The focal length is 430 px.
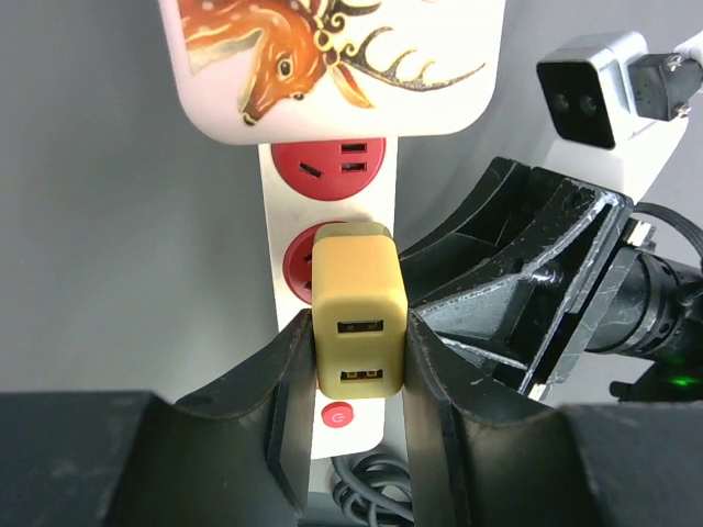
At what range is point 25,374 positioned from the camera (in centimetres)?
19.2

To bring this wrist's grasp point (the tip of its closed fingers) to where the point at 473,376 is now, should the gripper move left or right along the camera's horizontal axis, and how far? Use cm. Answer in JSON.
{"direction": "right", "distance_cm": 2.3}

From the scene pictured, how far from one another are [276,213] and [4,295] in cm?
13.3

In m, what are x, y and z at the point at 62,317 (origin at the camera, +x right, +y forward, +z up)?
(-0.135, 0.194, -0.025)

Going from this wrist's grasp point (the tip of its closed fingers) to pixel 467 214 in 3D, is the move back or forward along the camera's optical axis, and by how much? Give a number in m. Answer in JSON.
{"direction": "forward", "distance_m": 0.064}

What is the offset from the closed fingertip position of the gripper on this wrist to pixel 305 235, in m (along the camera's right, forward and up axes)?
(-0.018, -0.003, 0.029)

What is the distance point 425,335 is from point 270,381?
0.155ft

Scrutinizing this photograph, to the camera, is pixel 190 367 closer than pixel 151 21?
No

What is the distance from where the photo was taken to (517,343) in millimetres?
183

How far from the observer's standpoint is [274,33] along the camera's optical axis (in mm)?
98

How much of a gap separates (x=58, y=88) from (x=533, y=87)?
0.917ft

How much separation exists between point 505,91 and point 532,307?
0.174 metres

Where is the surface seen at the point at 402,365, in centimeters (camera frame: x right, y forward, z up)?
(1.4, 13.3, -3.1)

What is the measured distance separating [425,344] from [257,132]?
68mm

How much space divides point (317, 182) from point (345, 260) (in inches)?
1.10

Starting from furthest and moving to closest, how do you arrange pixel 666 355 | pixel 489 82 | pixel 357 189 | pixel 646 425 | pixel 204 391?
pixel 666 355 → pixel 357 189 → pixel 489 82 → pixel 204 391 → pixel 646 425

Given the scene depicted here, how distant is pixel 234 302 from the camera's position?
0.231m

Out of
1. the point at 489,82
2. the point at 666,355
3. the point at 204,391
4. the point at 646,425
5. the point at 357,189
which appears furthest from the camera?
the point at 666,355

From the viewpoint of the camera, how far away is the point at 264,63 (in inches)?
3.96

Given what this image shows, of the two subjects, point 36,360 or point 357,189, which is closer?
point 357,189

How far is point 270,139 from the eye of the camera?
11.1cm

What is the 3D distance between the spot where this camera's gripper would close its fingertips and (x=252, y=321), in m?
0.108

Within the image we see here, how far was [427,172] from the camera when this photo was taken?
10.67 inches

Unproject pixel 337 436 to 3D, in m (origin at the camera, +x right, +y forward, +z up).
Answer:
(-0.008, 0.181, -0.073)

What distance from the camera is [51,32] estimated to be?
169mm

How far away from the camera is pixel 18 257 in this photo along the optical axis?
18.1cm

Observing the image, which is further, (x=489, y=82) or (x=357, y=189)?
(x=357, y=189)
